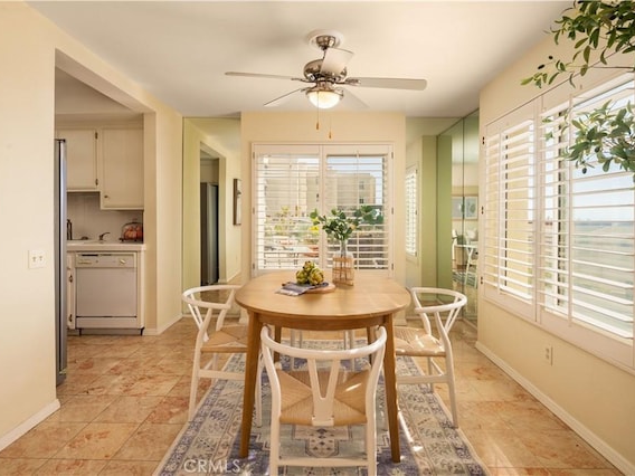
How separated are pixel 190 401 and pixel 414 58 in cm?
291

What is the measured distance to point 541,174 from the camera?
257 centimetres

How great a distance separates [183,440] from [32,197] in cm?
172

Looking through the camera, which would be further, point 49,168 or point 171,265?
point 171,265

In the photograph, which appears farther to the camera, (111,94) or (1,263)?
(111,94)

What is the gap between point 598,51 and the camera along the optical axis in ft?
6.67

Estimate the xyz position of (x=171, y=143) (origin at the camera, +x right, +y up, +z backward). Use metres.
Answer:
(-1.73, 1.13, -4.55)

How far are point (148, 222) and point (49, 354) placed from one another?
190 centimetres

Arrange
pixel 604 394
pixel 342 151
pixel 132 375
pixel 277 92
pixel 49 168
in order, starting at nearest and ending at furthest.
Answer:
pixel 604 394
pixel 49 168
pixel 132 375
pixel 277 92
pixel 342 151

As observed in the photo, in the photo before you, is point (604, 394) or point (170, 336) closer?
point (604, 394)

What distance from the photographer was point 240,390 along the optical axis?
2.77 meters

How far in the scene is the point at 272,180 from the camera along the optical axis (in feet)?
14.6

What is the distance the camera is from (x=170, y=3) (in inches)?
89.3

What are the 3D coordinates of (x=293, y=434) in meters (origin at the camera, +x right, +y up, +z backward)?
(-0.14, -1.14, -2.20)

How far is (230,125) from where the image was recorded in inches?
200

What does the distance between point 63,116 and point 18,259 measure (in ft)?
8.95

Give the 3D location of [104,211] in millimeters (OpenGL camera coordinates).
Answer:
(-2611, 323, -4709)

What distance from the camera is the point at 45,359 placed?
246 centimetres

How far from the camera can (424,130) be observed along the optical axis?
5231 millimetres

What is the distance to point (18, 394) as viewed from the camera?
225 centimetres

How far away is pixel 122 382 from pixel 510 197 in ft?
11.3

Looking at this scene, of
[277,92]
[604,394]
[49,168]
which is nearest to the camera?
[604,394]

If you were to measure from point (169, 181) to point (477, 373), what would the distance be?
12.5 ft
